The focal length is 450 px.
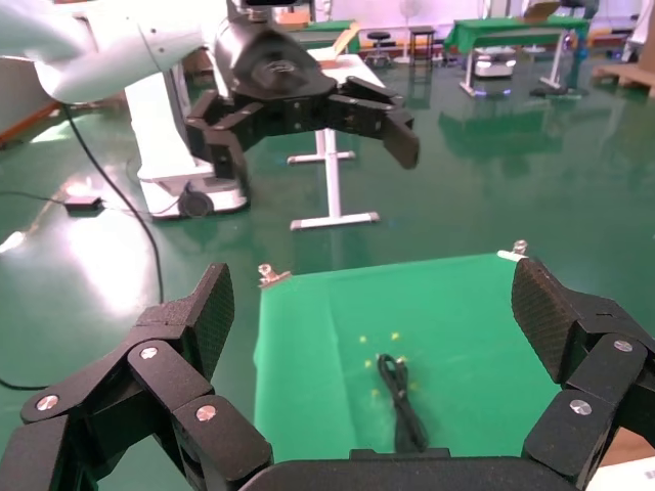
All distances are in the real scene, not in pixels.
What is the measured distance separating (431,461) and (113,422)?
0.067 metres

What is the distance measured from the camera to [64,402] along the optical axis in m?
0.089

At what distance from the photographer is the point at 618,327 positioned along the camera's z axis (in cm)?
10.6

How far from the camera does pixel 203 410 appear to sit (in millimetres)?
83

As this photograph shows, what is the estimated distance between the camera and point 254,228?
1.159 meters

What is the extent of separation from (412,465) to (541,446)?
0.022 meters

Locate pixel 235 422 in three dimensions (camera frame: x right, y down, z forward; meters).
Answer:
(-0.016, 0.032, 0.080)

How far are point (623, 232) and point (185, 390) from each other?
3.997 feet

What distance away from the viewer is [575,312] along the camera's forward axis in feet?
0.368

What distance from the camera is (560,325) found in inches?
4.57

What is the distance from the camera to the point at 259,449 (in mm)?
75

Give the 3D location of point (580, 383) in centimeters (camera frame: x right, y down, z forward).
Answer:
(5.0, 2.7, 8.5)

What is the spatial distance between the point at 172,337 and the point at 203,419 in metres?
0.032

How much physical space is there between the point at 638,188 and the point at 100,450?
149.3cm

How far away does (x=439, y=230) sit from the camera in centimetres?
110.4

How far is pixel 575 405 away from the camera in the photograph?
0.257ft

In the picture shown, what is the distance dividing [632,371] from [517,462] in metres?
0.040

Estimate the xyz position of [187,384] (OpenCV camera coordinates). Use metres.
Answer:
(-0.028, 0.028, 0.091)
